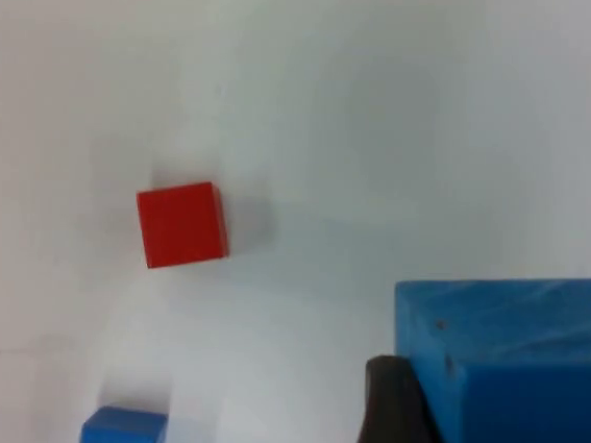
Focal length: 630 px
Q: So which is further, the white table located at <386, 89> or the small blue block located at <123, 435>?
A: The white table
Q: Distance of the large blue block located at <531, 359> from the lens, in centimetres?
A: Approximately 8.4 cm
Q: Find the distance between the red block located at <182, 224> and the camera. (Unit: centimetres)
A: Approximately 23.9 cm
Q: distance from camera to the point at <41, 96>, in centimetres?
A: Approximately 26.8 cm
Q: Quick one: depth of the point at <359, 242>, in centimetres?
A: Approximately 26.9 cm
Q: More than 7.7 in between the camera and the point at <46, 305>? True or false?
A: True
